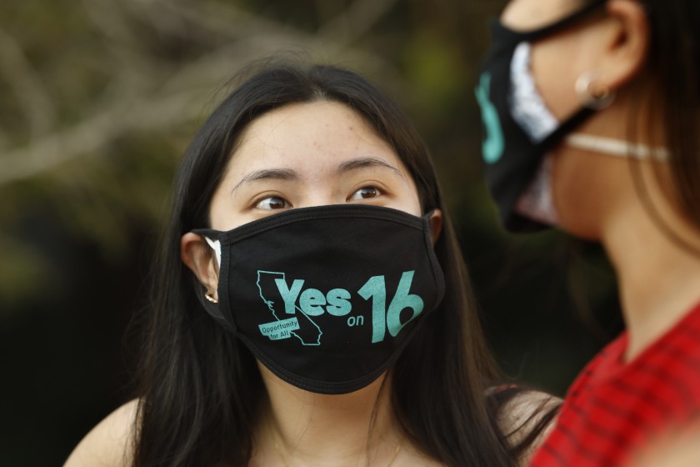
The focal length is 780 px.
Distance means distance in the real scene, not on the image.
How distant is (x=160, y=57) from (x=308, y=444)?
125 inches

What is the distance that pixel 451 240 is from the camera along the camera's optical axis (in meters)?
2.54

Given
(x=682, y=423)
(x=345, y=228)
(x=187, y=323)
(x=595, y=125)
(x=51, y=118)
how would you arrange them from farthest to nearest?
(x=51, y=118) > (x=187, y=323) > (x=345, y=228) > (x=595, y=125) > (x=682, y=423)

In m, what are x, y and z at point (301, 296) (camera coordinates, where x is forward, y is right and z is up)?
(2.10, -0.13, -0.17)

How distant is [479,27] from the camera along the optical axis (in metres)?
4.86

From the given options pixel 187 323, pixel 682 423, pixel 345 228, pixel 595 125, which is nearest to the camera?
pixel 682 423

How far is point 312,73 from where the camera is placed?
8.29ft

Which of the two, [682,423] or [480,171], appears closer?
[682,423]

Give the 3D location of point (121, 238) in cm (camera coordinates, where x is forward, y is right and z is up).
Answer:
(464, -136, -3)

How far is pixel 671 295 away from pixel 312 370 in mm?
1129

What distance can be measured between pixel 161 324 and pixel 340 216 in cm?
88

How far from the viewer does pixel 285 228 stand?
2127 mm

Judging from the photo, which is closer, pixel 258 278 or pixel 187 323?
pixel 258 278

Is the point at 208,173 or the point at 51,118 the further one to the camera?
the point at 51,118

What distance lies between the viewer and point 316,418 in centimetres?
235

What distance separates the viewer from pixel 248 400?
2574mm

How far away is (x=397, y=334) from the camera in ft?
7.15

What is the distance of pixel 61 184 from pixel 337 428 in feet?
8.78

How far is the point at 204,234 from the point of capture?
7.66ft

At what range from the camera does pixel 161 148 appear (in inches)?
175

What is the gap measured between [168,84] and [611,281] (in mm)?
2849

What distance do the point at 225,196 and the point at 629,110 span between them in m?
1.35

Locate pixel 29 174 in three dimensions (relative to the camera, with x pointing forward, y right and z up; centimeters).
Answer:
(430, -177, 32)
